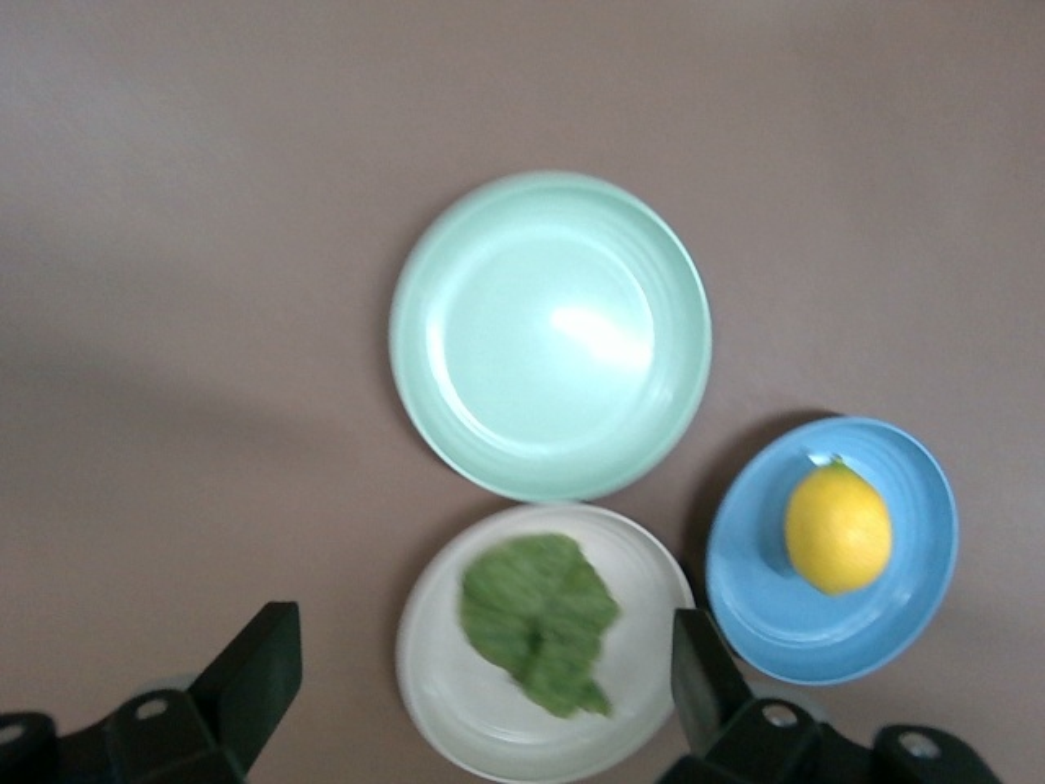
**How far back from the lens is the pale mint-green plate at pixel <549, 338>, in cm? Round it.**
It's roughly 40 centimetres from the lens.

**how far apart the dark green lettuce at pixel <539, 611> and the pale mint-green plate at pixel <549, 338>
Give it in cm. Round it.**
About 18 centimetres apart.

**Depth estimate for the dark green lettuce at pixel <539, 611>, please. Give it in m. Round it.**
I'd estimate 0.41 metres.

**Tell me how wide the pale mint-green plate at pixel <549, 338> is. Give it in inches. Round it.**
About 8 inches, judging by the image.

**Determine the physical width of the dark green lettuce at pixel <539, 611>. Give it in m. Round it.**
The dark green lettuce at pixel <539, 611>: about 0.10 metres.

